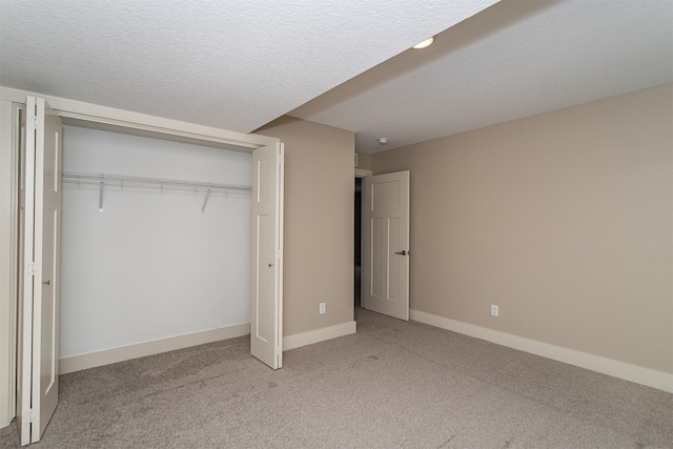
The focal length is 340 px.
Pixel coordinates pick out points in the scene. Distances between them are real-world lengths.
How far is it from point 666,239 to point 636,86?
4.10 feet

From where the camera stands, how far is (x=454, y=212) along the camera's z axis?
4230 mm

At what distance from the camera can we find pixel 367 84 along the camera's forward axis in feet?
8.89

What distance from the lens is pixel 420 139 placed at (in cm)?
446

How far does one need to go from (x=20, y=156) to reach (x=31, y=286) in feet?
3.12

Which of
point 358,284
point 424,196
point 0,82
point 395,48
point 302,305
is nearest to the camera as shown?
point 395,48

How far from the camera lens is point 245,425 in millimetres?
2203

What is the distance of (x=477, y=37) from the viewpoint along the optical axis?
2.02m

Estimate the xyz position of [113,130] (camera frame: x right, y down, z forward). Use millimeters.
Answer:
(-1995, -836, 3041)

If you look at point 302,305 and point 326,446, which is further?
point 302,305

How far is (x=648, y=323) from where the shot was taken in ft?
9.20

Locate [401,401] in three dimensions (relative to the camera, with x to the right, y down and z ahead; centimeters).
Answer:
(48, 130, 252)

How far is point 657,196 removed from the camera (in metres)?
2.76

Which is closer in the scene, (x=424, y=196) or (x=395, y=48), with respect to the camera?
(x=395, y=48)

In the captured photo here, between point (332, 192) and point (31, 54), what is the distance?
108 inches

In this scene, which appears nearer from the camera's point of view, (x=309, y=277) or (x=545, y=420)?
(x=545, y=420)

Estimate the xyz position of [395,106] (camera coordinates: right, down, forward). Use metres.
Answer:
(0.56, -1.11, 3.21)

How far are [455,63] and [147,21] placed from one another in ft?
6.12

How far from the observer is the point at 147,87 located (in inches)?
90.0

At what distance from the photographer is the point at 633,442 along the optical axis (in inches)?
81.7

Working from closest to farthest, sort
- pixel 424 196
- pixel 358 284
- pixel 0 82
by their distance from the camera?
pixel 0 82, pixel 424 196, pixel 358 284

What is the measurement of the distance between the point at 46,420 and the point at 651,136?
4886 mm

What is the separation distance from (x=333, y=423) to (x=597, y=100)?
3477 millimetres
